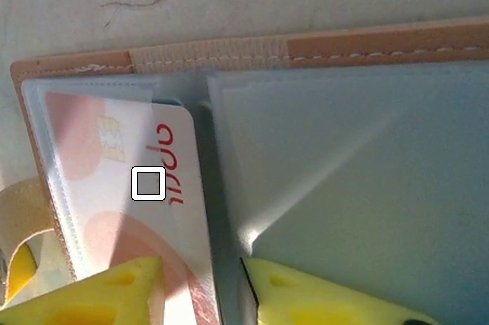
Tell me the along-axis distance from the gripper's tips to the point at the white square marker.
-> 14 mm
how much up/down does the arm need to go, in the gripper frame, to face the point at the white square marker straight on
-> Up: 15 mm
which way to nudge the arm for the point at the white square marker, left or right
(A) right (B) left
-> B
